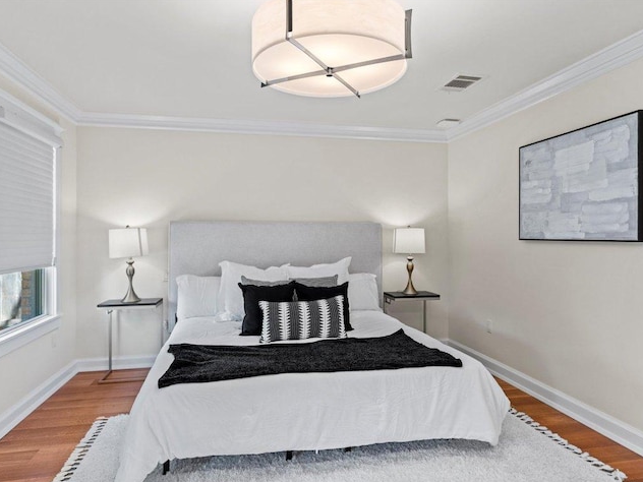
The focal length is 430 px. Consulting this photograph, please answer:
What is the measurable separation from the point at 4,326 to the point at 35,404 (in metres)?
0.74

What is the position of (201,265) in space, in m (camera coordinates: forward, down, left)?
(4.40, 0.25, 1.22)

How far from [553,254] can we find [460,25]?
1946 millimetres

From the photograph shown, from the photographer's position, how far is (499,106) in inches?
157

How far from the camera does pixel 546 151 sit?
3.46 meters

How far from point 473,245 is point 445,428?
241cm

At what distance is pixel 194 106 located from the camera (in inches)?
157

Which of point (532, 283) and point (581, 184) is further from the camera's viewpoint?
point (532, 283)

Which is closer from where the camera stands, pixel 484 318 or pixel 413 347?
pixel 413 347

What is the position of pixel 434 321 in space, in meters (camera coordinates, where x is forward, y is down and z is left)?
(5.07, 0.95, -1.33)

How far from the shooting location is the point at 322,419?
2.46 metres

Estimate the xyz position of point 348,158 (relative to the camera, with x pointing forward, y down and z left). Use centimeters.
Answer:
(484, -93, -30)

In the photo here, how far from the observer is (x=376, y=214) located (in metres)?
4.92

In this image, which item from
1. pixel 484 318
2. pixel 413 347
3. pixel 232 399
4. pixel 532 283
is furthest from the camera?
pixel 484 318

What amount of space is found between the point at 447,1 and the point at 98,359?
436cm

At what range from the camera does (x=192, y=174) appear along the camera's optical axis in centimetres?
452

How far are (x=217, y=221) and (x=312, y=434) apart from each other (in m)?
2.66

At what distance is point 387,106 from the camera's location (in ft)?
13.2

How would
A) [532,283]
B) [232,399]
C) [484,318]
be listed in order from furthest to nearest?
1. [484,318]
2. [532,283]
3. [232,399]

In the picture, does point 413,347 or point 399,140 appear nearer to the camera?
point 413,347

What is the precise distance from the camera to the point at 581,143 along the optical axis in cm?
312

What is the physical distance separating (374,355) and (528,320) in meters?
1.71

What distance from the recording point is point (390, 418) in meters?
2.54
